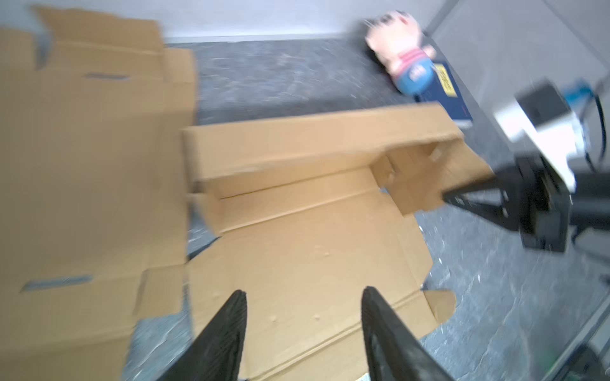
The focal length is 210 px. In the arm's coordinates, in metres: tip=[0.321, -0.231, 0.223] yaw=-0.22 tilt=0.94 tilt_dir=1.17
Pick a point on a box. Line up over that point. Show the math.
Box: at (320, 237)
Spot straight below the gripper: (263, 295)
Gap right in the picture: about 0.080 m
Gap up in the picture: about 0.073 m
Picture right, in the arm's axes = (cos(yaw), sin(yaw)) = (cos(-0.22), sin(-0.22)) = (0.976, -0.218)
Picture up, in the arm's axes = (-sin(yaw), cos(yaw)) = (0.218, 0.976)
Move = gap right * picture right + gap up * picture up = 0.080 * (0.976, -0.218) + 0.073 * (0.218, 0.976) = (0.094, 0.054) m
Target = tip + move = (0.321, -0.231) + (0.094, 0.054) = (0.415, -0.177) m
Length of the move = sqrt(0.094^2 + 0.054^2) = 0.108 m
Lined up before the move (within 0.02 m)? 0.108 >= 0.02, so no
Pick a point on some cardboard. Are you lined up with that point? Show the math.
Cardboard: at (96, 113)
Spot straight below the gripper: (263, 295)
Gap right in the picture: about -0.254 m
Gap up in the picture: about 0.220 m
Picture right, in the arm's axes = (cos(yaw), sin(yaw)) = (cos(-0.22), sin(-0.22)) = (0.976, -0.218)
Picture up, in the arm's axes = (-sin(yaw), cos(yaw)) = (0.218, 0.976)
Move = gap right * picture right + gap up * picture up = -0.254 * (0.976, -0.218) + 0.220 * (0.218, 0.976) = (-0.200, 0.270) m
Target = tip + move = (0.321, -0.231) + (-0.200, 0.270) = (0.121, 0.039) m
Length of the move = sqrt((-0.200)^2 + 0.270^2) = 0.336 m
Lined up (within 0.02 m)? 0.336 >= 0.02, so no
